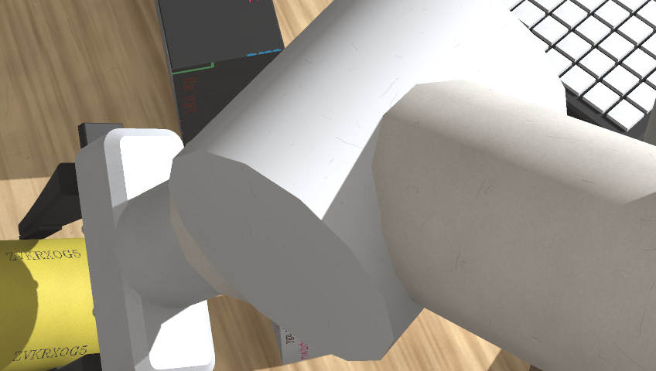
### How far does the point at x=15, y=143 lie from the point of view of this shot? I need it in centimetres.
87.5 cm

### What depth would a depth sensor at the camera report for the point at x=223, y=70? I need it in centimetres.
79.6 cm

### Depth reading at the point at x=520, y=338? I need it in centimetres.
36.8 cm

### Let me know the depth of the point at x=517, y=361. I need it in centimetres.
78.8 cm

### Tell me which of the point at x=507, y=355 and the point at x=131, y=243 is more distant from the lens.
the point at x=507, y=355

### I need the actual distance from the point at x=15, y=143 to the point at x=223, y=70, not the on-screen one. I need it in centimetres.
16.1 cm

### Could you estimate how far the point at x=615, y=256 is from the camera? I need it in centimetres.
33.9 cm

